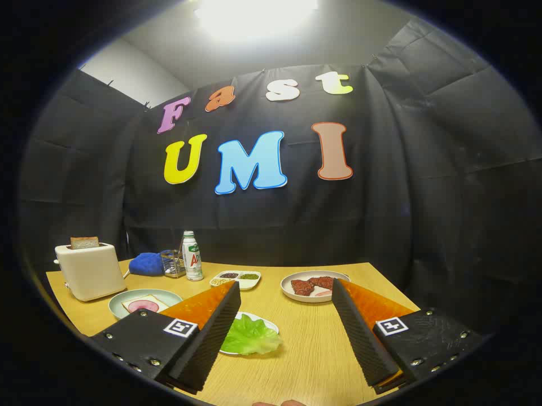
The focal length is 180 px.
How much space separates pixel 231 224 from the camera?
828 millimetres

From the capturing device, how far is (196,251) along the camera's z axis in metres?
0.60

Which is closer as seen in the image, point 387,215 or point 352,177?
point 387,215

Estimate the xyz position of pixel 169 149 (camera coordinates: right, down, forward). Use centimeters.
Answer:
(-65.7, -39.6, 100.8)

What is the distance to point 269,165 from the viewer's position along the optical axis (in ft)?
2.61

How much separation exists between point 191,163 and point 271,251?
0.69 m

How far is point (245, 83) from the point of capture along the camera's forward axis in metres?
0.94

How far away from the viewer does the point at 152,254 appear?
641 mm

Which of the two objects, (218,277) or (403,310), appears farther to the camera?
(218,277)

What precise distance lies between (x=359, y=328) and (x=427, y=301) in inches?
30.47

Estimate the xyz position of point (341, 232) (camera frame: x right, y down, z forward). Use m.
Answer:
(0.291, 0.140, 0.716)

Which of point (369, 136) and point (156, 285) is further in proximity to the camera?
point (369, 136)

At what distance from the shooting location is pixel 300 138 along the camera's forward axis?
777 millimetres

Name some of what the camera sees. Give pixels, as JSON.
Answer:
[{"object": "white tray", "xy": [267, 322]}, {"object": "desk", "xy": [311, 350]}]

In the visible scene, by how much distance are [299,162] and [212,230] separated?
539mm

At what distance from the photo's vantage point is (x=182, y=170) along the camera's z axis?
949 millimetres

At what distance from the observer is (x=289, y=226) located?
2.508 feet

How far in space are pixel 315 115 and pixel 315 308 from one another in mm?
883
